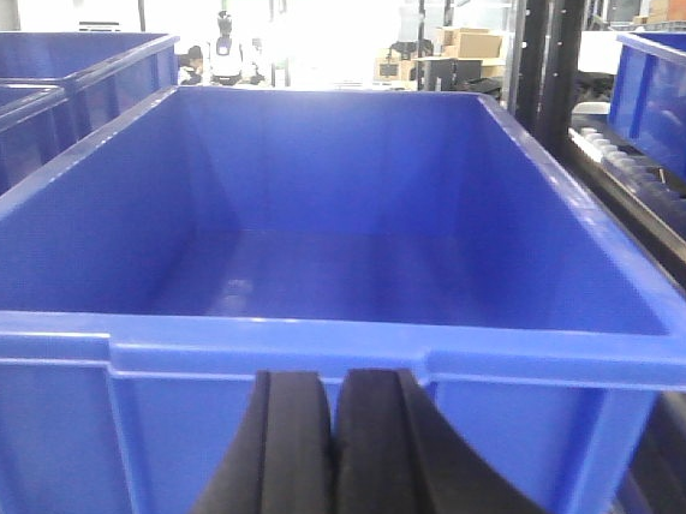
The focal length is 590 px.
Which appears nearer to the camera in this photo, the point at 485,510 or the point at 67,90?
the point at 485,510

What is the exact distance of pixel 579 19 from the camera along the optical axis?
0.898 meters

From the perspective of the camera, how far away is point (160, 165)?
578 mm

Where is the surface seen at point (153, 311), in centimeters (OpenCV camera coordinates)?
(-17.2, 5.0, 53.9)

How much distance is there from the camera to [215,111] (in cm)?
64.2

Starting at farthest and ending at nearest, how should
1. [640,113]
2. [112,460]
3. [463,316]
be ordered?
[640,113] > [463,316] > [112,460]

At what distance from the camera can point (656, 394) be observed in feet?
0.793

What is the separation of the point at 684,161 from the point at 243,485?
3.042 feet

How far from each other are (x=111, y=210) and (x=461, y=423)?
1.092 ft

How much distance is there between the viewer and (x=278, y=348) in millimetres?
218

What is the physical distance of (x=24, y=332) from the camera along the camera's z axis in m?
0.226

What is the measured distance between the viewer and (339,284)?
593 mm

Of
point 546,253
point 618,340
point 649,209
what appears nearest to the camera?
point 618,340

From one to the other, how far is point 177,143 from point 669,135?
2.332ft

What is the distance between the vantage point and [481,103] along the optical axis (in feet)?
1.989

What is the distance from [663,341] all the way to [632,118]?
88.7cm

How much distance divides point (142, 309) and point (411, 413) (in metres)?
0.469

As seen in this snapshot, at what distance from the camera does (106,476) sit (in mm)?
269

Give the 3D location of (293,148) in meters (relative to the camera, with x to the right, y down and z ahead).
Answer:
(-0.055, -0.121, 0.660)

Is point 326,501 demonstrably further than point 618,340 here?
No

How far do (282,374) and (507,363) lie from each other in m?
0.137

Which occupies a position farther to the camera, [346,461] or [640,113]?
[640,113]

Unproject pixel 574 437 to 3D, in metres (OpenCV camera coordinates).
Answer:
(0.098, 0.077, 0.257)
